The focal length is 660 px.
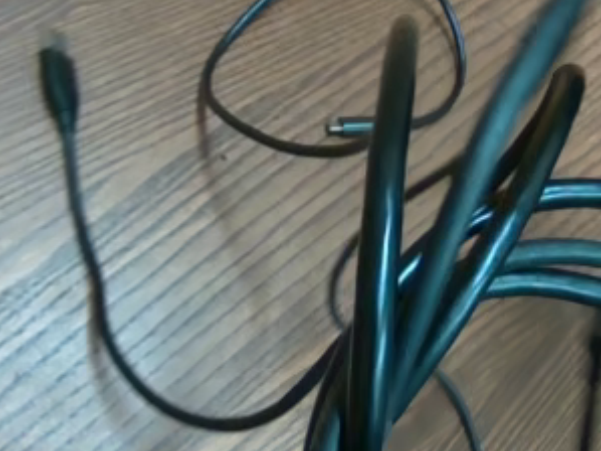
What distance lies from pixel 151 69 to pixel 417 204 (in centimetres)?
15.2

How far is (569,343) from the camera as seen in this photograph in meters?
0.353

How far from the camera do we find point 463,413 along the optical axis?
12.39 inches

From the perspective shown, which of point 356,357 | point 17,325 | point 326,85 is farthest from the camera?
point 326,85

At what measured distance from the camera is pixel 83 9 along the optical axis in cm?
33.4

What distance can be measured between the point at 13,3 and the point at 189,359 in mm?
187

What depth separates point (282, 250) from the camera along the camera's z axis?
12.52 inches

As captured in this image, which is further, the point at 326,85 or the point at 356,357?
the point at 326,85

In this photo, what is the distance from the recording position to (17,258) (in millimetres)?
279

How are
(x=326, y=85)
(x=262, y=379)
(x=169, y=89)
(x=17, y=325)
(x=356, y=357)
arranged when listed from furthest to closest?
(x=326, y=85), (x=169, y=89), (x=262, y=379), (x=17, y=325), (x=356, y=357)

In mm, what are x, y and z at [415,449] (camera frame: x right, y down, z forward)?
(55, 107, 300)

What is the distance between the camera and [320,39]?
0.375m

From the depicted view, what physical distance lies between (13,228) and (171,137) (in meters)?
0.083

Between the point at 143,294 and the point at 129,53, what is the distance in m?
0.123

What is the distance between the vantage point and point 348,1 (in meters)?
0.392

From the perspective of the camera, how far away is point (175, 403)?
0.276 m

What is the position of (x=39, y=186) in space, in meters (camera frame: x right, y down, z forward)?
(-0.113, -0.016, 0.294)

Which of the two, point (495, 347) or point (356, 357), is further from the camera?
point (495, 347)

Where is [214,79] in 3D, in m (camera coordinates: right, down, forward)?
(-0.043, -0.073, 0.343)

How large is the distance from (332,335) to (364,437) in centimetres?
23.0

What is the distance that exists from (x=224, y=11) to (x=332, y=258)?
0.477 feet

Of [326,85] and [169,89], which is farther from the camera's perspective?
[326,85]

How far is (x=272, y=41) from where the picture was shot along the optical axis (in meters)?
0.363
